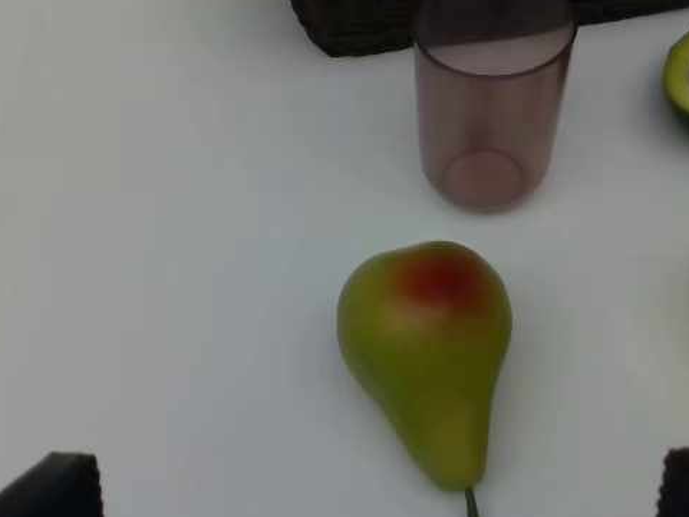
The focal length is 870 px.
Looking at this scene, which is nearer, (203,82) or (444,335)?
(444,335)

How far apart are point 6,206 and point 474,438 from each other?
0.269 metres

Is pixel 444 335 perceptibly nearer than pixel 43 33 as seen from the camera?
Yes

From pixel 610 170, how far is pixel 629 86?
64 millimetres

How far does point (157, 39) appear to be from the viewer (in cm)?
52.4

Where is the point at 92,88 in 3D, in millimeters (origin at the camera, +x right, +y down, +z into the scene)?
(-143, -96, 500)

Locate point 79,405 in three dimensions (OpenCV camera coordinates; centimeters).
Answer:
(-11.6, 6.4, 38.4)

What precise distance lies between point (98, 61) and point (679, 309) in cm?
34.7

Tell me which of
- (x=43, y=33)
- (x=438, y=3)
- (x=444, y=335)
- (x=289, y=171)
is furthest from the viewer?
(x=43, y=33)

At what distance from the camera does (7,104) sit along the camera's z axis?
19.48 inches

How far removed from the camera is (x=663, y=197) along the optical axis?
0.434m

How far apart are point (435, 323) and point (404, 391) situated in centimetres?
2.9

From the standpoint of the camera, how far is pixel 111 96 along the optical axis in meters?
0.496

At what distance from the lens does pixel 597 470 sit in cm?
35.3

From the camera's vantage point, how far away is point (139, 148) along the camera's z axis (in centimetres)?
47.2

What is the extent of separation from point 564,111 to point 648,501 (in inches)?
8.64

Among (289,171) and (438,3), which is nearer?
(438,3)

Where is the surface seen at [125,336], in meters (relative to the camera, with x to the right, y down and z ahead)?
(-0.101, 0.036, 0.404)

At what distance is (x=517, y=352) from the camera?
0.388 m

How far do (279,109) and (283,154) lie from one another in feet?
0.111

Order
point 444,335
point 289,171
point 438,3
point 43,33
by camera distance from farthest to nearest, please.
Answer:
point 43,33
point 289,171
point 438,3
point 444,335

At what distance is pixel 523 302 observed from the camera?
1.322 feet

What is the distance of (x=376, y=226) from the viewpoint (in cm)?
43.6
